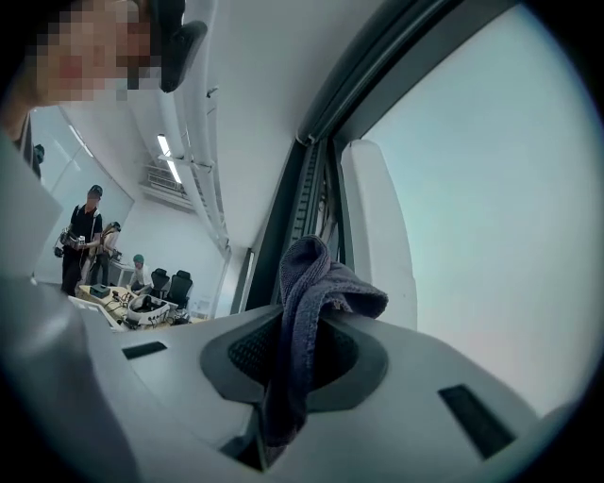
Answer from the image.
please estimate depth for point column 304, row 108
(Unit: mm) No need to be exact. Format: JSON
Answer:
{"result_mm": 282}
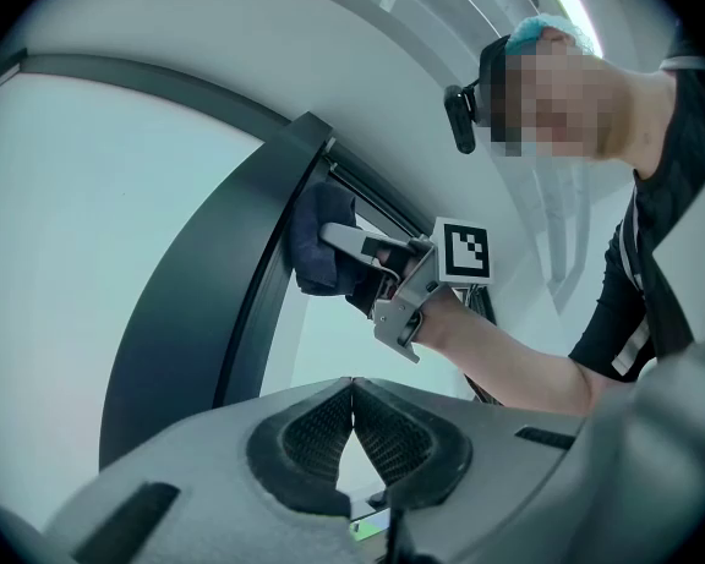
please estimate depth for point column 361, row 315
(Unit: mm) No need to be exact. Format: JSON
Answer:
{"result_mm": 436}
